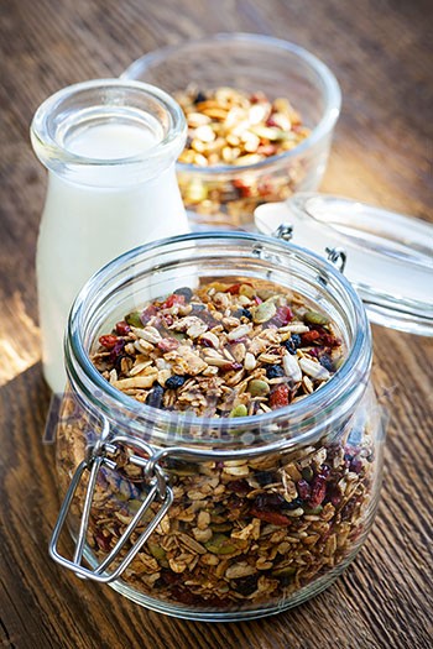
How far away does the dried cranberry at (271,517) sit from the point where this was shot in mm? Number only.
523
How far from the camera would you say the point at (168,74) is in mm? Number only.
826
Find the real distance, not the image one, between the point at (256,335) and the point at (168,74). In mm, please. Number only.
310
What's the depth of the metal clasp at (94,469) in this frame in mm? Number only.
525
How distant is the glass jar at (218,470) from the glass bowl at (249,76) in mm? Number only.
370
